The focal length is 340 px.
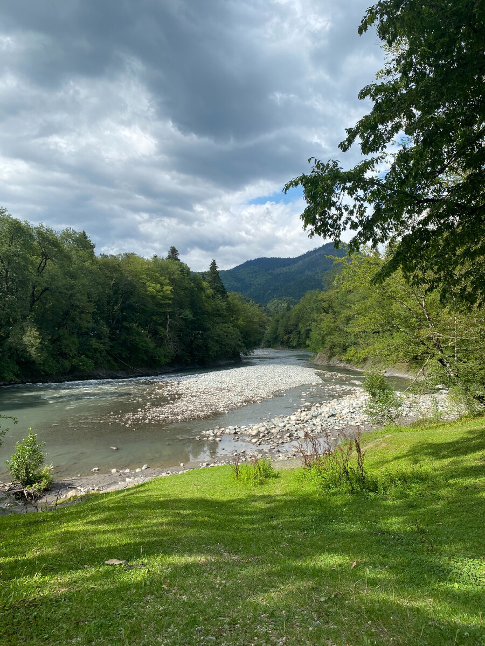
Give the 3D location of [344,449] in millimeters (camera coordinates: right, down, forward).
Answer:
(3857, 4772, 12656)

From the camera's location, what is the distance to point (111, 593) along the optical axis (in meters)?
3.92

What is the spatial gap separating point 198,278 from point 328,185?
66.3m

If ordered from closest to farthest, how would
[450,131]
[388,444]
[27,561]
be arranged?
[27,561], [450,131], [388,444]

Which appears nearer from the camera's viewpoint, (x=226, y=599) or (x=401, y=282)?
(x=226, y=599)

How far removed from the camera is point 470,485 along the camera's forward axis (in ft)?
22.7

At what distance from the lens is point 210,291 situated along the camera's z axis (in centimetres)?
7375

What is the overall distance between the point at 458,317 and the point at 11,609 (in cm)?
1363

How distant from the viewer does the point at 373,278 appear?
7.59 m

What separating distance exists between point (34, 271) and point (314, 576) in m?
43.9

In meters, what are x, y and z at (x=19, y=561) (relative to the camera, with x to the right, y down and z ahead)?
(-3.15, 3.36, 4.72)

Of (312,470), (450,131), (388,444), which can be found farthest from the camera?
(388,444)

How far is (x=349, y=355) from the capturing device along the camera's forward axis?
1582 cm

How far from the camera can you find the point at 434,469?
843 centimetres

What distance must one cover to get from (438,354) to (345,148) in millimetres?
8930

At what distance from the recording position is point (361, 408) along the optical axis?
72.2 ft

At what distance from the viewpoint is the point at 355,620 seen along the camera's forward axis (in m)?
3.39

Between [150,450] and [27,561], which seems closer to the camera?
[27,561]

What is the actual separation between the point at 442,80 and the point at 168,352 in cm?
5162

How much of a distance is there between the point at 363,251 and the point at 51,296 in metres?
37.8

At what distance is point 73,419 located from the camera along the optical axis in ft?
71.4

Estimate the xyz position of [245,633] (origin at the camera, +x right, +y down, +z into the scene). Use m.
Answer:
(0.03, 3.02, 3.25)

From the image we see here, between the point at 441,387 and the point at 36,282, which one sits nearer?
the point at 441,387
